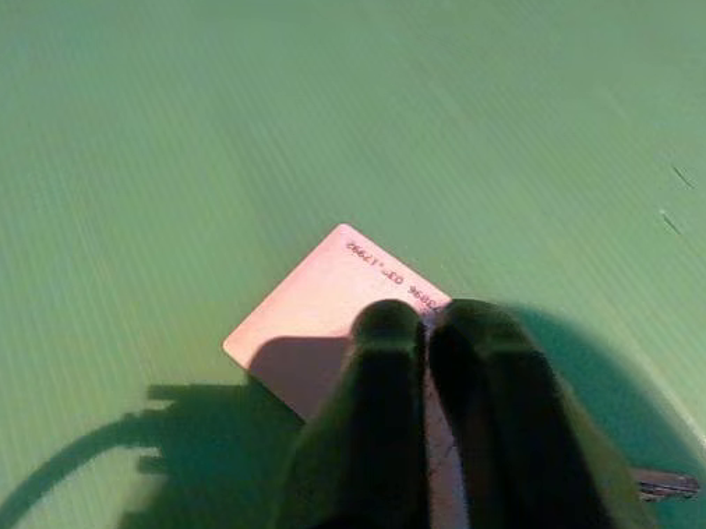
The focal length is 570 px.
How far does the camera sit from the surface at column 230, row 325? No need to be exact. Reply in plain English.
The z-distance from the camera to the surface at column 230, row 325 is 14cm.
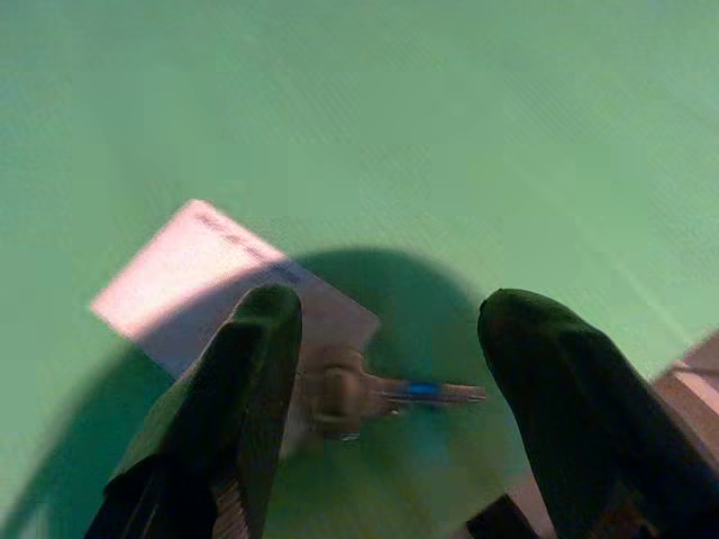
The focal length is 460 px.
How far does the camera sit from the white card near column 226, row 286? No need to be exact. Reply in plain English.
The z-distance from the camera to the white card near column 226, row 286 is 13cm.
